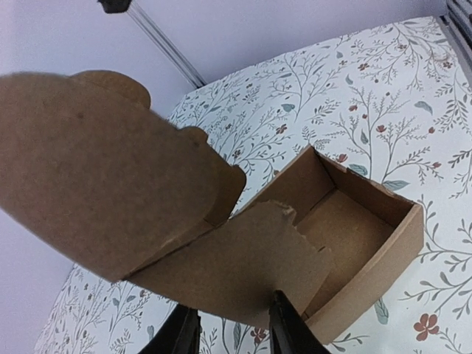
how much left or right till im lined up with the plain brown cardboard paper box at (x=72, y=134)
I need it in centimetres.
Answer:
Left by 2.7 centimetres
